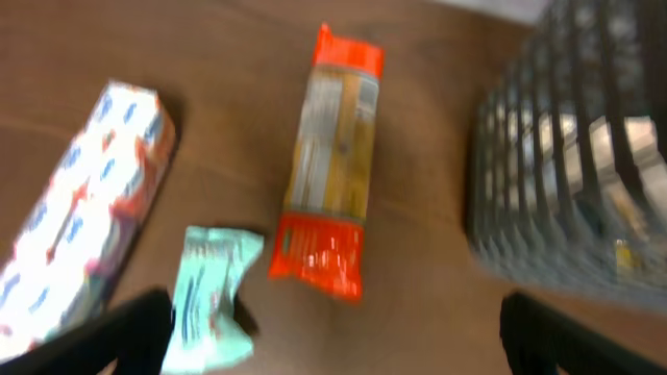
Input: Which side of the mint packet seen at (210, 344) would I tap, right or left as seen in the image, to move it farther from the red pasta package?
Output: Right
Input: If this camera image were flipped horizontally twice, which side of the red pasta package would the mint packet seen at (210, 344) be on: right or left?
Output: Left
